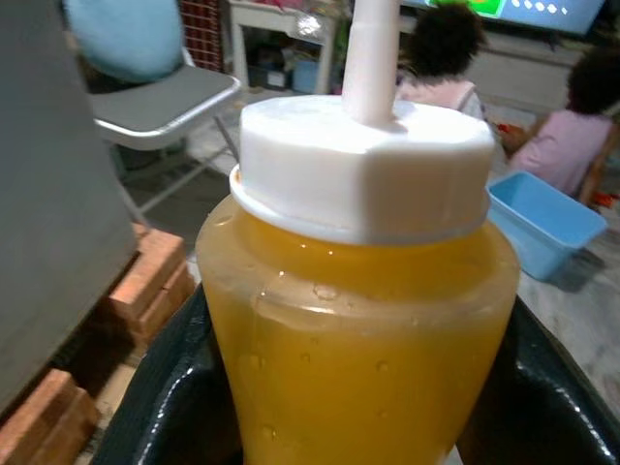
Looking at this photo, would you say the spot at (112, 271) is nearer to the camera than the spot at (68, 384)? -> No.
Looking at this photo, would you say the spot at (487, 378) is nearer to the camera than the spot at (150, 303)? -> Yes.
Looking at this photo, would you say the spot at (280, 213) is nearer to the camera than the spot at (18, 424)? -> Yes.
Give me the depth of the spot at (449, 440). -> 2.6 inches.
How long would a straight line from the spot at (18, 424) to the spot at (487, 378) be? -> 31.7 inches.
Can you measure the spot at (150, 303) to the spot at (280, 213)? -> 35.1 inches.
